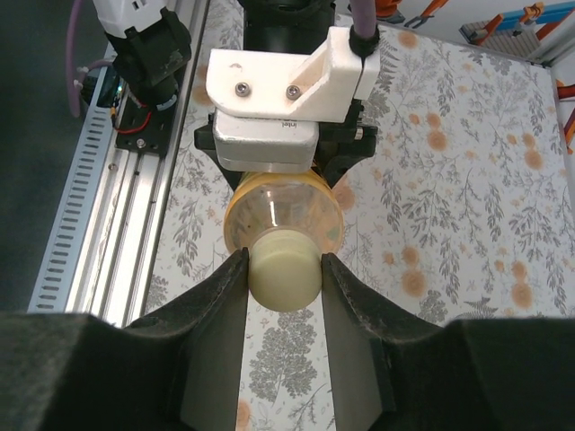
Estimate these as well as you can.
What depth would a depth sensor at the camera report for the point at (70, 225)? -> approximately 18.1in
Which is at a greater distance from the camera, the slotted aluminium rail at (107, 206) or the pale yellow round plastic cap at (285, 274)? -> the slotted aluminium rail
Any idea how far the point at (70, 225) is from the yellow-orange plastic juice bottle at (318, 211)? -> approximately 16.4in
